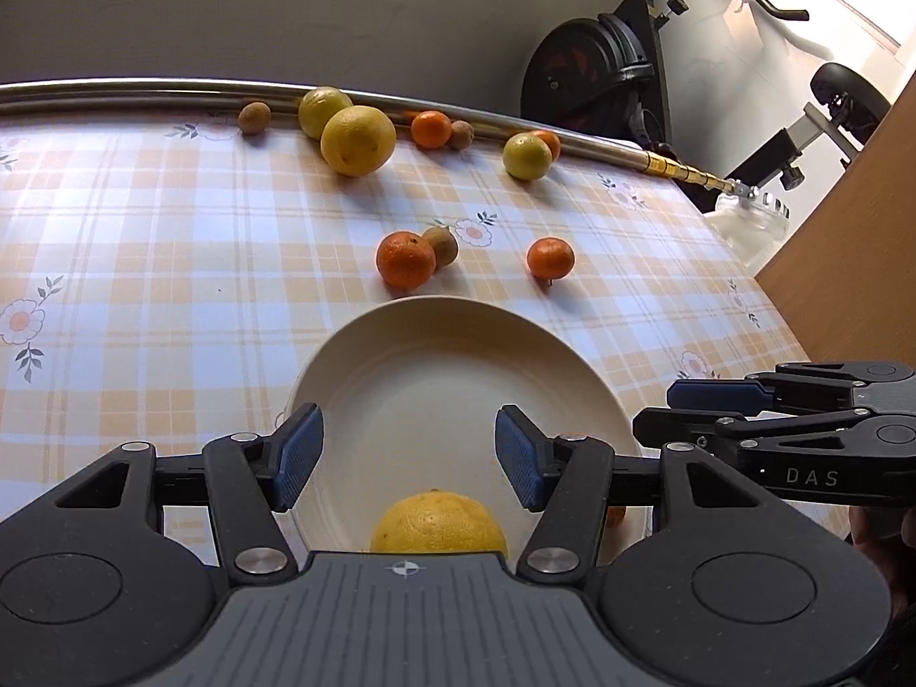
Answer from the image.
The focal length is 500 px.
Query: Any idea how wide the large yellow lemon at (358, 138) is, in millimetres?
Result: ~57 millimetres
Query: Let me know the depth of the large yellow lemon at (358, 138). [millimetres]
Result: ~349 millimetres
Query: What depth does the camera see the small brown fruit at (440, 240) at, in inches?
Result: ~13.1 inches
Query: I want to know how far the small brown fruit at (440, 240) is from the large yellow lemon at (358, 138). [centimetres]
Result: ~9.8 centimetres
